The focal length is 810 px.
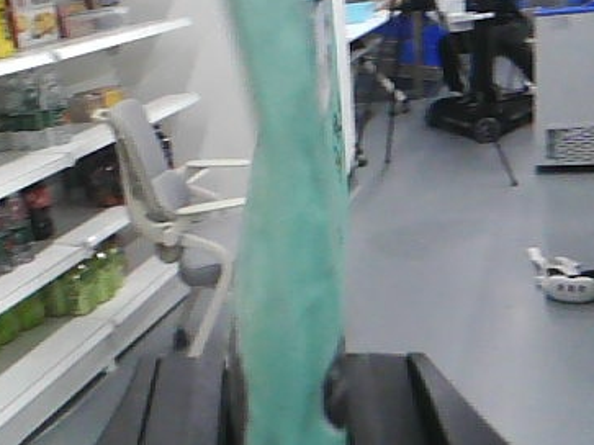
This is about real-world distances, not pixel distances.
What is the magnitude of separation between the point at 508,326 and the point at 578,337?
214 mm

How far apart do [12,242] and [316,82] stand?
2.374m

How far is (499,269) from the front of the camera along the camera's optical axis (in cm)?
302.9

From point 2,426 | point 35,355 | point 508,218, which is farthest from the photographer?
point 508,218

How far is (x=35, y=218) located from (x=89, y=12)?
0.759 m

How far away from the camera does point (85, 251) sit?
248.9 cm

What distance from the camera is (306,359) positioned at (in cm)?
8.3

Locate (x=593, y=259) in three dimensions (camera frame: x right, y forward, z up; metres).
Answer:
(1.100, 3.046, -0.136)

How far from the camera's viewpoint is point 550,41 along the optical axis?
3757 millimetres

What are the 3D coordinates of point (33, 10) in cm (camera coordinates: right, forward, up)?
(-78.5, 238.1, 63.4)

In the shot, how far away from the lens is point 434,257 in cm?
319.8

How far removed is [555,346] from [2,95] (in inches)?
71.80

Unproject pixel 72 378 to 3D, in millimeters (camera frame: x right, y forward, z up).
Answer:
(-649, 2347, -453)

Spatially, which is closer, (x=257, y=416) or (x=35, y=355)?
(x=257, y=416)

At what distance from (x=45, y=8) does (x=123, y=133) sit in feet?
2.126

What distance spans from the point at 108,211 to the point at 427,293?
1.154m

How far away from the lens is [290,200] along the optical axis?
8.2 cm

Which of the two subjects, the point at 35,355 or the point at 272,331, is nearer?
the point at 272,331

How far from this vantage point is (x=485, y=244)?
327.1cm

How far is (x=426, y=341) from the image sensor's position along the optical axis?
2.558 metres

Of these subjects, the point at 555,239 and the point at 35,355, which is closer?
the point at 35,355

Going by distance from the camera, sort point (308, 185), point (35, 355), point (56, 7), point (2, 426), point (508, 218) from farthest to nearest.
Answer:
1. point (508, 218)
2. point (56, 7)
3. point (35, 355)
4. point (2, 426)
5. point (308, 185)

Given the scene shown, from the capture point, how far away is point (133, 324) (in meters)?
2.645
